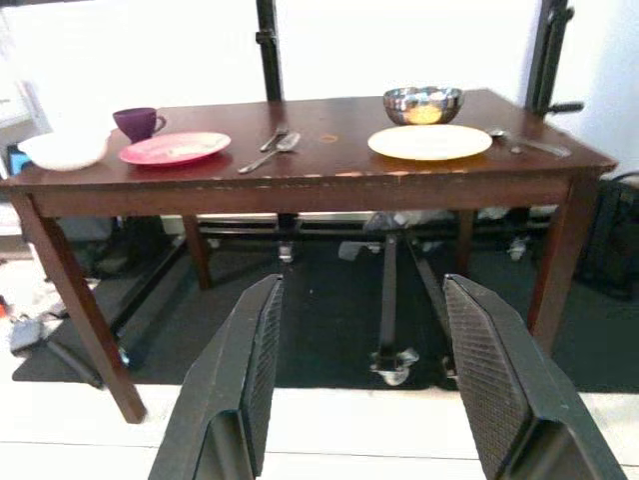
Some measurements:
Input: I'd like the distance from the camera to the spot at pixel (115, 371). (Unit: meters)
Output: around 0.931 meters
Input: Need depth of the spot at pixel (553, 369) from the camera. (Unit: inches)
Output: around 2.9 inches
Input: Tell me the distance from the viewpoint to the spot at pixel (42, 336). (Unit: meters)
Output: around 1.360 meters
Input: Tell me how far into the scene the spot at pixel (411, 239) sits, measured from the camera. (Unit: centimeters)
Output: around 139.7 centimeters
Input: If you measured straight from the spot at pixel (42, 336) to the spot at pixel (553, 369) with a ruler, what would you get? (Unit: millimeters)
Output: around 1653 millimeters
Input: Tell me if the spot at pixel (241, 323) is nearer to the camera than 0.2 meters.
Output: yes
